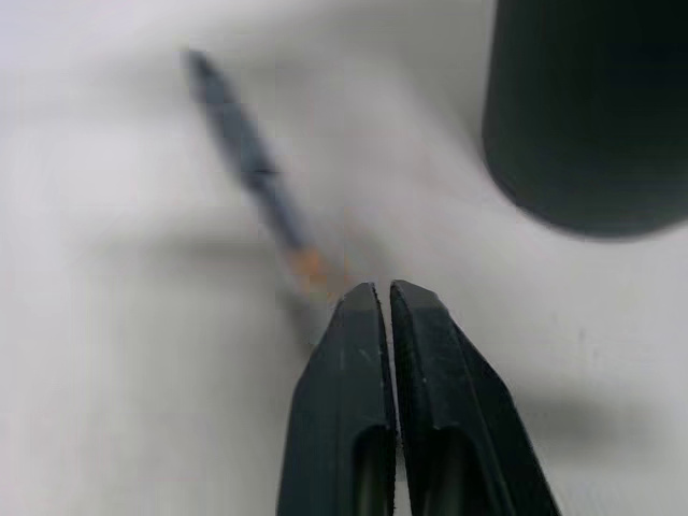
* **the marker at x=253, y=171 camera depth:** 136 millimetres.
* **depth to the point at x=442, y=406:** 60 millimetres.
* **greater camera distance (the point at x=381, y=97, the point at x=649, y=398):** The point at x=381, y=97.
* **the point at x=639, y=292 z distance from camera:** 109 millimetres.
